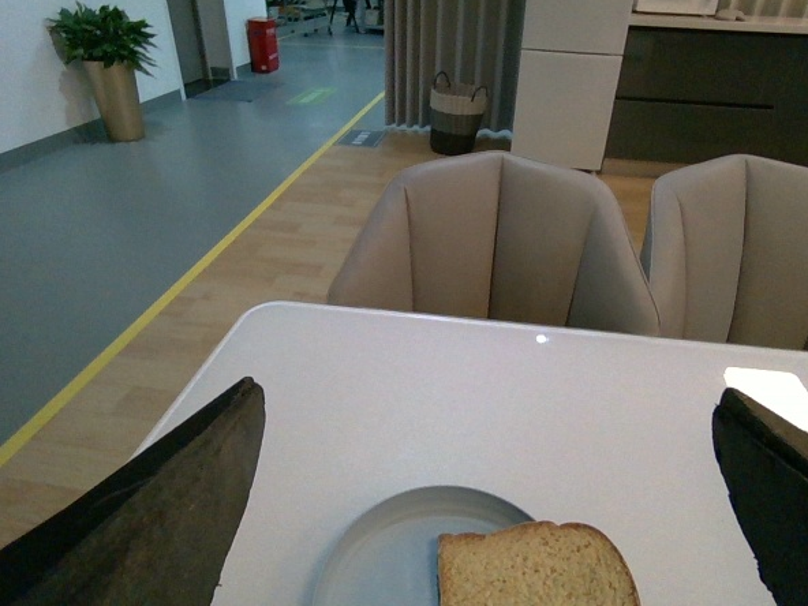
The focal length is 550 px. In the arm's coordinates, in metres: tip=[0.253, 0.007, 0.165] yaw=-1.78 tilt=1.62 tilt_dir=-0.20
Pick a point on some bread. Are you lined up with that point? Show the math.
Bread: pixel (538, 568)
Where the gripper would land, going straight down: below the picture
Gap right in the picture ≈ 0.079 m
Gap up in the picture ≈ 0.187 m
Picture right, in the arm's axes = (cos(yaw), sin(yaw)) = (cos(-1.78), sin(-1.78)) = (-0.208, -0.978)
Picture up, in the arm's axes = (-sin(yaw), cos(yaw)) = (0.978, -0.208)
Move = gap right * picture right + gap up * picture up = 0.079 * (-0.208, -0.978) + 0.187 * (0.978, -0.208) = (0.166, -0.116) m
New position = tip + move = (0.253, 0.007) + (0.166, -0.116) = (0.419, -0.109) m
Length of the move = sqrt(0.166^2 + (-0.116)^2) = 0.203 m
Lined up (within 0.02 m)? 0.203 >= 0.02, so no
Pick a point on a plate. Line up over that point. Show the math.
Plate: pixel (381, 552)
Where the gripper would land, going straight down: below the picture
Gap right in the picture ≈ -0.043 m
Gap up in the picture ≈ 0.223 m
Picture right, in the arm's axes = (cos(yaw), sin(yaw)) = (cos(-1.78), sin(-1.78)) = (-0.208, -0.978)
Picture up, in the arm's axes = (-sin(yaw), cos(yaw)) = (0.978, -0.208)
Move = gap right * picture right + gap up * picture up = -0.043 * (-0.208, -0.978) + 0.223 * (0.978, -0.208) = (0.227, -0.004) m
New position = tip + move = (0.253, 0.007) + (0.227, -0.004) = (0.480, 0.003) m
Length of the move = sqrt(0.227^2 + (-0.004)^2) = 0.227 m
Lined up already (within 0.02 m)? 0.227 >= 0.02, so no
